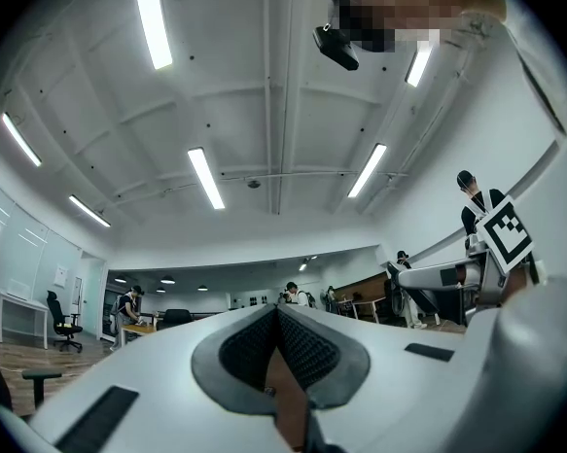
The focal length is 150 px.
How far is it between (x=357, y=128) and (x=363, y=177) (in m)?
0.918

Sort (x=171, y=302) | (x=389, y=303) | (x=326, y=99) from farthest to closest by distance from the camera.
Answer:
(x=171, y=302) > (x=389, y=303) > (x=326, y=99)

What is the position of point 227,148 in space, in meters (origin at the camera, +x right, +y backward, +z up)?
(-1.045, -2.463, 1.477)

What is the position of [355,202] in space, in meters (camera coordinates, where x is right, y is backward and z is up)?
(2.152, -4.126, 0.722)

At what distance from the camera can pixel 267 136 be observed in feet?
7.166

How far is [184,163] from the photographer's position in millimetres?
2547

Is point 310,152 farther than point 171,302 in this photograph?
No

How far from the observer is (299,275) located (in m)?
5.823

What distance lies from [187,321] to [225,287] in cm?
415.9

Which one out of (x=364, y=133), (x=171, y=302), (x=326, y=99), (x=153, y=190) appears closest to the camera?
(x=326, y=99)

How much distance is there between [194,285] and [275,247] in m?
4.273

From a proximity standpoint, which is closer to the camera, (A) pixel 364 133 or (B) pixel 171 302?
(A) pixel 364 133

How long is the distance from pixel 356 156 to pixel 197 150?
2959mm

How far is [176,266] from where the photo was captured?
314.7 cm

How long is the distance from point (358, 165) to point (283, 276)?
4.701m

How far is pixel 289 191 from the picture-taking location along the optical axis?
135.48 inches

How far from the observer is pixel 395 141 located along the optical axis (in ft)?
7.844

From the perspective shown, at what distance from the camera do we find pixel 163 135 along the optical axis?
6.343 feet

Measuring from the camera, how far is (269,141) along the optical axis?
226.6 cm

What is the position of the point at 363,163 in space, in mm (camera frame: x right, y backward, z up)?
(1769, -2909, 1402)

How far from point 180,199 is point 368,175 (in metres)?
4.388

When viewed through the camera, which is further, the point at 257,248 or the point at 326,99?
the point at 257,248

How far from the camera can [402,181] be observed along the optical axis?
10.194 ft
